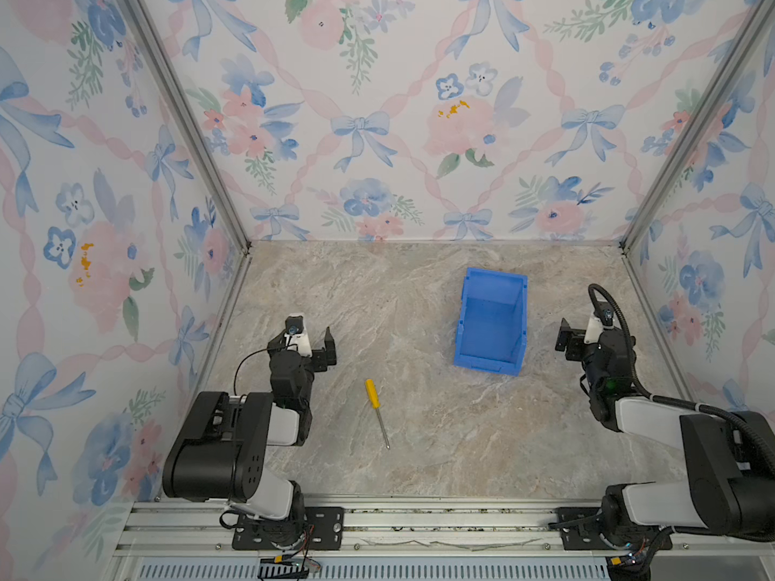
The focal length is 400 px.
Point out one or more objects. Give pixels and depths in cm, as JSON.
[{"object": "blue plastic bin", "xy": [494, 312], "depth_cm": 106.4}]
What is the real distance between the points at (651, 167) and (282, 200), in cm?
100.1
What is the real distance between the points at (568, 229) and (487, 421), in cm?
65.9
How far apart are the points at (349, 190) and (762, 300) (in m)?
0.97
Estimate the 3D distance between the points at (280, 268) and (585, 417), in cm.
88.7
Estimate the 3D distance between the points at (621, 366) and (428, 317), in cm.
48.9
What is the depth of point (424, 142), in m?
1.01
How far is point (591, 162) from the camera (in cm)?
104.5
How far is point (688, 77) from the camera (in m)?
0.88
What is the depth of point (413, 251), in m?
1.21
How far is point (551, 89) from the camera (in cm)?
90.7
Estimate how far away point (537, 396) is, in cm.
92.6
